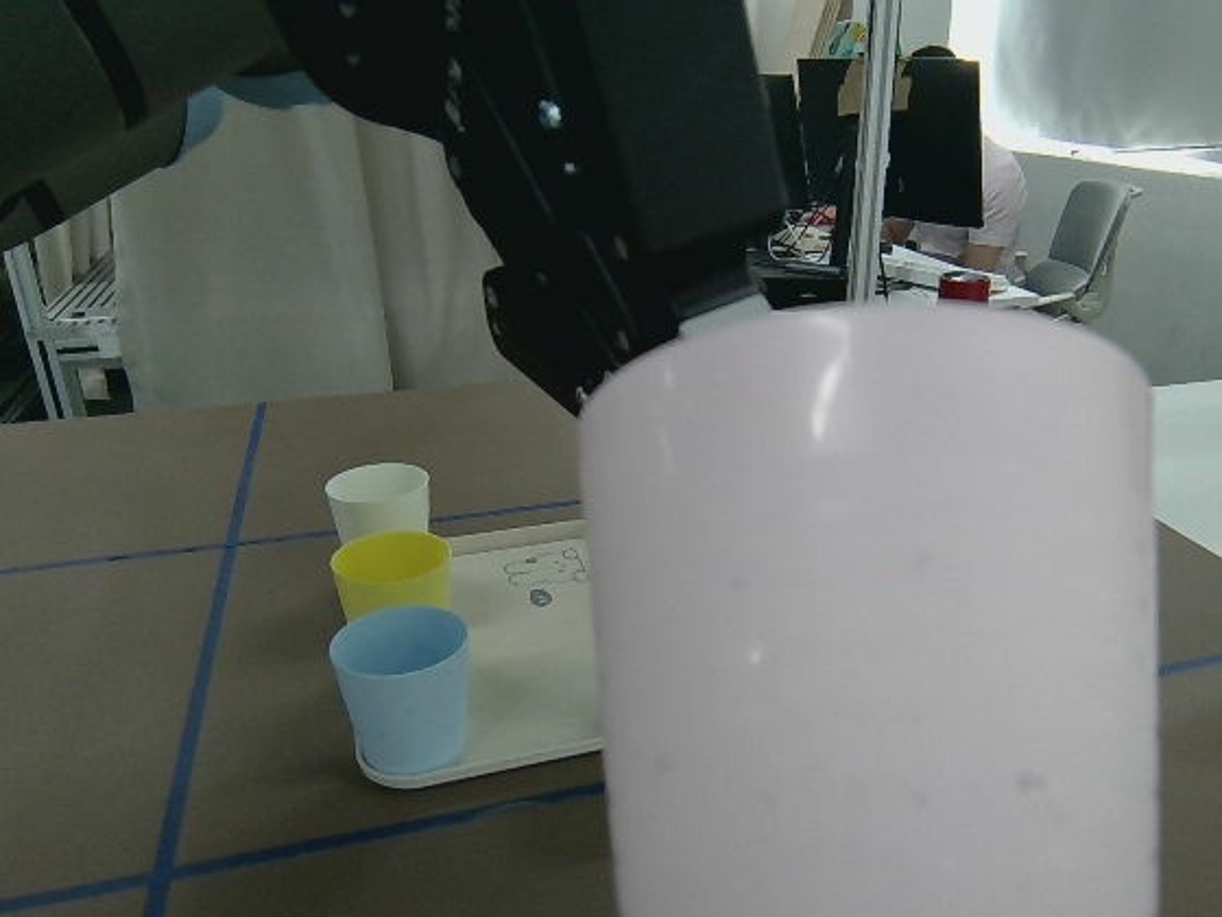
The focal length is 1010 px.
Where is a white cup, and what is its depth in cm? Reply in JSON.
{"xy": [869, 518], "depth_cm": 12.8}
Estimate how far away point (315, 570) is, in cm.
82.9
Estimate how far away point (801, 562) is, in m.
0.129
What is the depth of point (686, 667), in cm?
13.7
